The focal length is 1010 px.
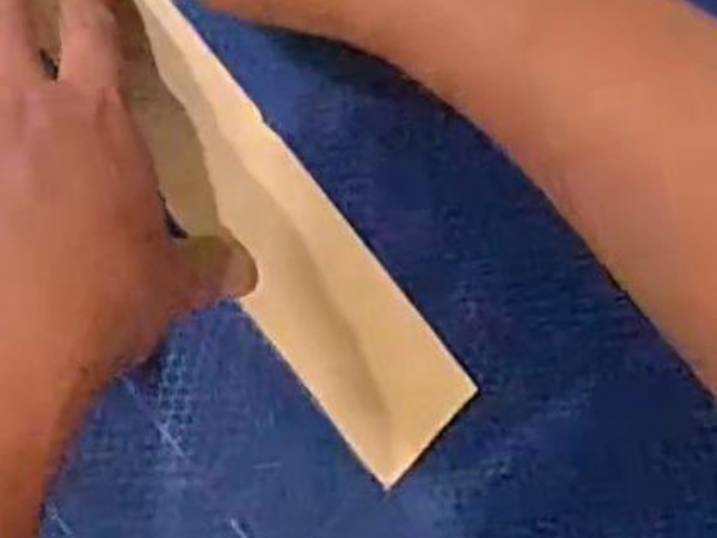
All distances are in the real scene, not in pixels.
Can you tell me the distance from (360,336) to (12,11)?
161 mm

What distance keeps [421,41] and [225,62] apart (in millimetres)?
104

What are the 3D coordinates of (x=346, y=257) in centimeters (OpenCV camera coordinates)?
(-0.5, -0.4, 35.7)

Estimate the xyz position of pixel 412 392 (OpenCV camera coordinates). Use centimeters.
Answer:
(1.7, 4.1, 36.1)

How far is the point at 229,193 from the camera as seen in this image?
1.148 feet

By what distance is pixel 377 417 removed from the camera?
0.361m

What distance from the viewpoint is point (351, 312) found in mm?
359

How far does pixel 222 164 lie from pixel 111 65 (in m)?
0.065

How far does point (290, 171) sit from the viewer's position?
35.2 cm

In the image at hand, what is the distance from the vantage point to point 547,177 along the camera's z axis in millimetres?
264

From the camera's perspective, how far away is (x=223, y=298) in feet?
1.150

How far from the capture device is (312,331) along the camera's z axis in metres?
0.359

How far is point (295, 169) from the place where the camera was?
1.157ft

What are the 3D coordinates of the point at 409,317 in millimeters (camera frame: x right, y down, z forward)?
(16, 16, 361)

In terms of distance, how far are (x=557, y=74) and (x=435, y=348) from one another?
132 millimetres

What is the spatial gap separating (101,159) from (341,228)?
0.113 m

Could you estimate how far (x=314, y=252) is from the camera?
14.03 inches
